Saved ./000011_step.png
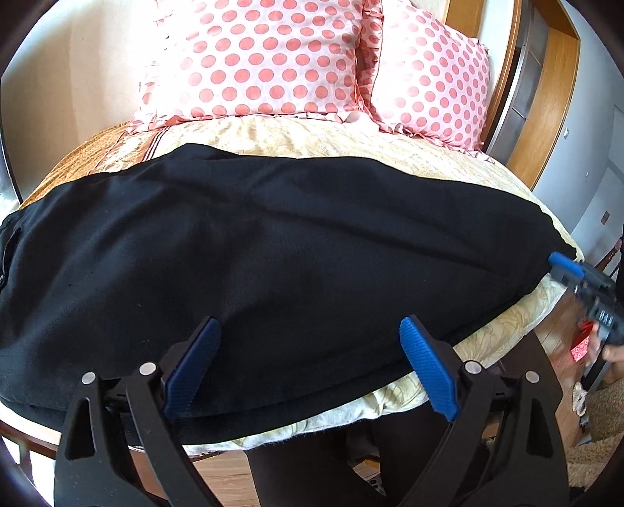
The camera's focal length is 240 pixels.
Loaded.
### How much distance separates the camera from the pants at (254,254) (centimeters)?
14.5 centimetres

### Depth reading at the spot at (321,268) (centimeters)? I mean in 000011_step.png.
14.6 centimetres

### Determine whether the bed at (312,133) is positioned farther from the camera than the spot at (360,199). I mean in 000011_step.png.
Yes

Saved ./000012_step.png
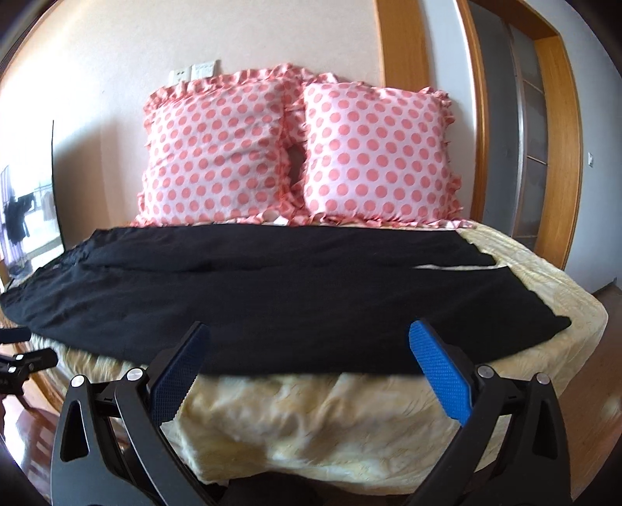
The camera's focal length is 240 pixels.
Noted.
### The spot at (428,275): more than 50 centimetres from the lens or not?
No

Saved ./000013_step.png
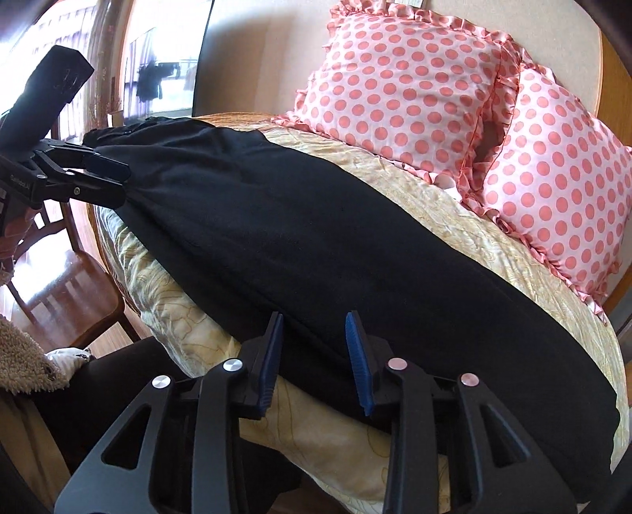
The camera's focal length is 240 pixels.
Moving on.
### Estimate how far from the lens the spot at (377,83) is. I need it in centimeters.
41.9 centimetres

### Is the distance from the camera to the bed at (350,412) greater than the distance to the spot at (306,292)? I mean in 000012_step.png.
No

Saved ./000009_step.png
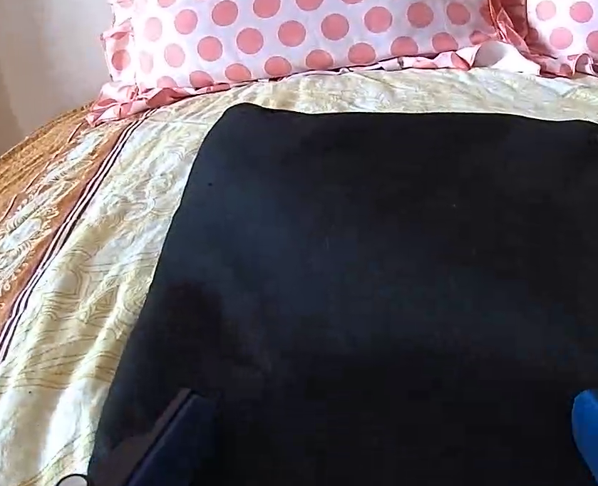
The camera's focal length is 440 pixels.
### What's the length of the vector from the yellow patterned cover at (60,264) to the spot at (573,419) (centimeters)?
25.5 centimetres

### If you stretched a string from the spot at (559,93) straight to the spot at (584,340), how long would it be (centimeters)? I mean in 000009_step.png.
33.1 centimetres

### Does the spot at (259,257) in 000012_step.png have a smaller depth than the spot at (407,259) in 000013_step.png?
No

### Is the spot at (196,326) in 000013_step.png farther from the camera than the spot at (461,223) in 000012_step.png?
No

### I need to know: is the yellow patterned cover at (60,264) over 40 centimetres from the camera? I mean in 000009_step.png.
No

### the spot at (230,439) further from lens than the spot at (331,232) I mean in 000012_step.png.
No

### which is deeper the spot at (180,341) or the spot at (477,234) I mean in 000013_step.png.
The spot at (477,234)

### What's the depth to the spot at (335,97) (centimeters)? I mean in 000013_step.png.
47.3 centimetres

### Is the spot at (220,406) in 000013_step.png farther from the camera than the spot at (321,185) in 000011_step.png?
No

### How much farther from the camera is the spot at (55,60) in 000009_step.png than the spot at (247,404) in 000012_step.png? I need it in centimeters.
44.7 centimetres

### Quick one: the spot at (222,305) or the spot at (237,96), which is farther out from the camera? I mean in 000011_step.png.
The spot at (237,96)

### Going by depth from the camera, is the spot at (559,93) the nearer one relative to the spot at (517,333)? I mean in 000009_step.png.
No

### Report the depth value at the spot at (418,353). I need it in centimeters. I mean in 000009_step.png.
11.7 centimetres

